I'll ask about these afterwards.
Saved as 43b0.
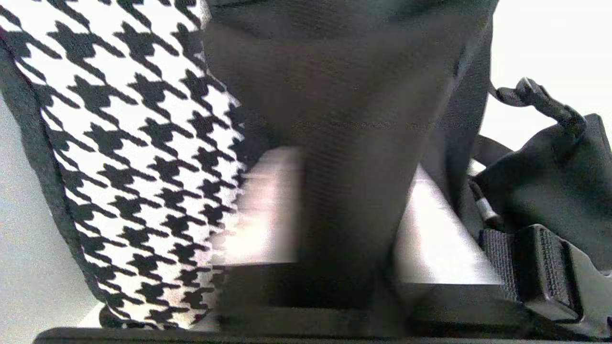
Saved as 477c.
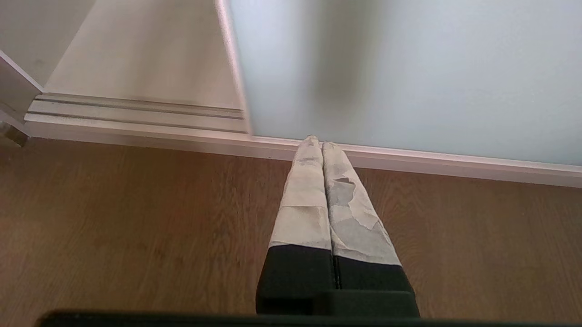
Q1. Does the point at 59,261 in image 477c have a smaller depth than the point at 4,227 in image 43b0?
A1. Nope.

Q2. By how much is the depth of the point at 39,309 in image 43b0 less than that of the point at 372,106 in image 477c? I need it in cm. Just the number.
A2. 39.1

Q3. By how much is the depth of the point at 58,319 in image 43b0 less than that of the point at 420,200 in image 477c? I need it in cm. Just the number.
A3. 55.2

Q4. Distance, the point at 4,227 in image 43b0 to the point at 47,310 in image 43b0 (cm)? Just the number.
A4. 6.0

